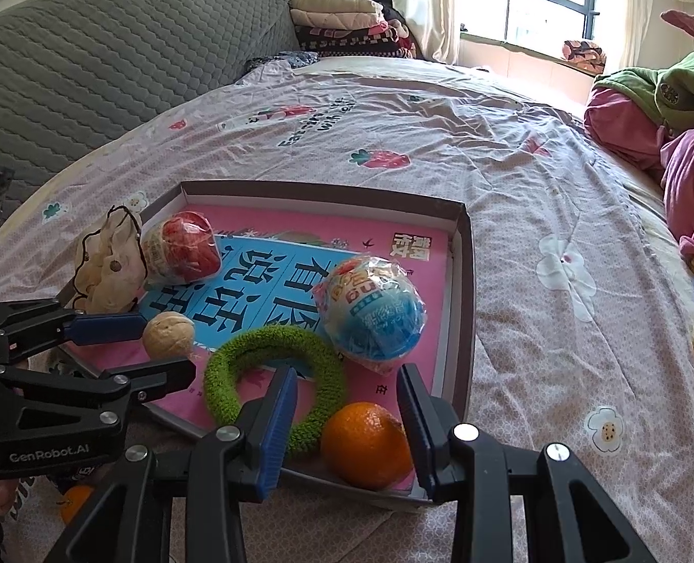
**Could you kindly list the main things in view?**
Grippers, walnut, orange fruit, green fuzzy ring, wrapped round items, shallow box, patterned bedding, folded fabrics, window.

**Given the walnut @ [168, 334] and point [249, 218], return the one farther from the camera. Answer in JSON.**
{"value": "point [249, 218]"}

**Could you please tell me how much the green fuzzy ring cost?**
I'm sorry, but the photo doesn't show what the green fuzzy ring cost.

**How far is point [249, 218] located from the walnut @ [168, 334] in inches? A rough figure will do. Answer in JSON.**
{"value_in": 6}

**Distance, the orange @ [367, 445] to point [504, 249] in inches? A rough figure will do. Answer in JSON.**
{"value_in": 9}

**Guess how far the orange @ [367, 445] is from the lens. I need it in inches. A rough figure will do. Answer in JSON.**
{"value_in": 4}

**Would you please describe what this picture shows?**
Black gripper jaws reach toward a shallow box on a bed, which holds a green fuzzy ring, an orange fruit and wrapped round items, while another gripper at the left holds a walnut.

